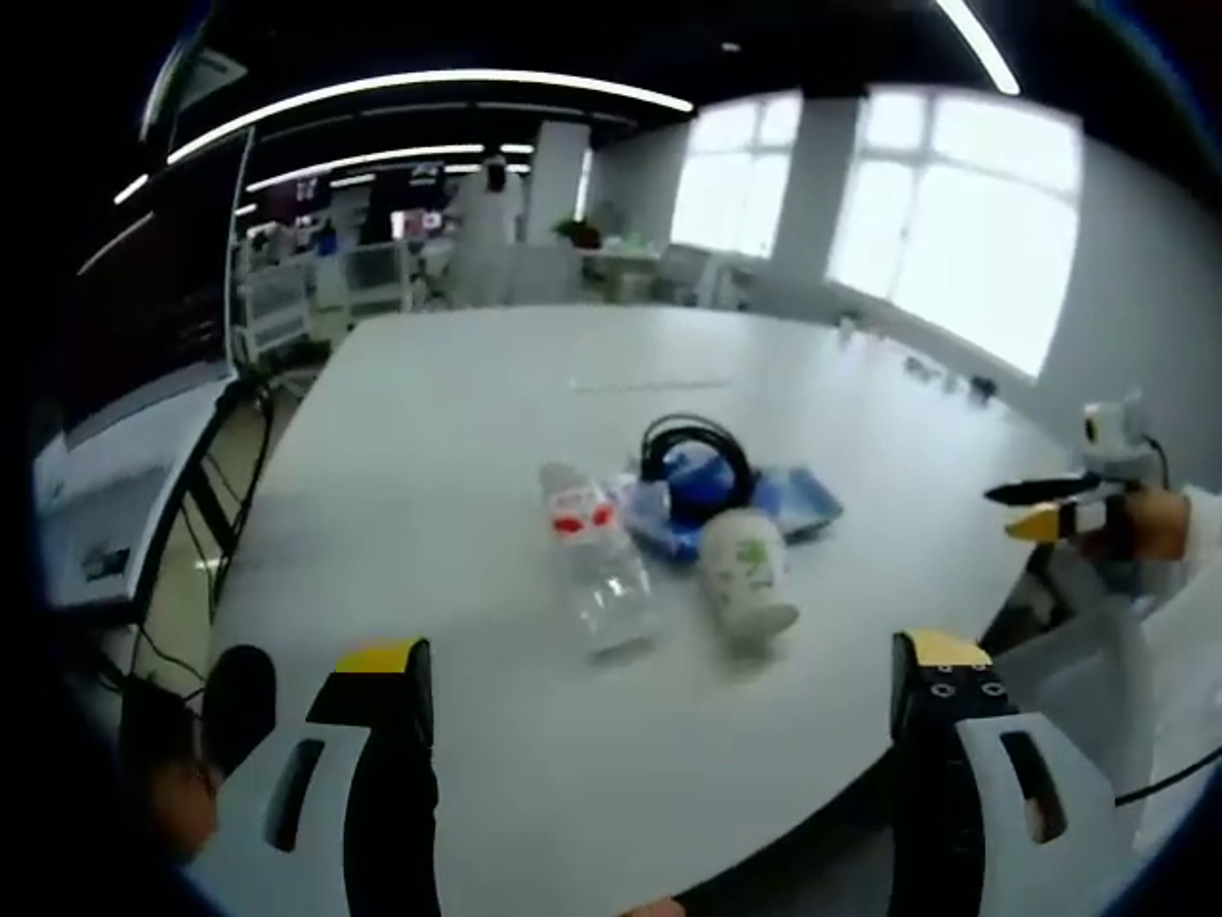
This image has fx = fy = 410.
Question: In a depth image where larger numbers mean farther from the camera, which would have the smaller value, the blue pouch or the paper cup?
Answer: the paper cup

Question: If the blue pouch tows the plastic bottle at [596, 562] behind it, which way is the pair heading in the image, right or left?
Answer: right

Question: In a horizontally mirrored copy of this shot, the plastic bottle at [596, 562] sits on which side of the blue pouch, right or left?
Answer: right

Question: If a sonar at the camera pinged, whose echo would come back first, the plastic bottle at [596, 562] or the blue pouch?
Answer: the plastic bottle

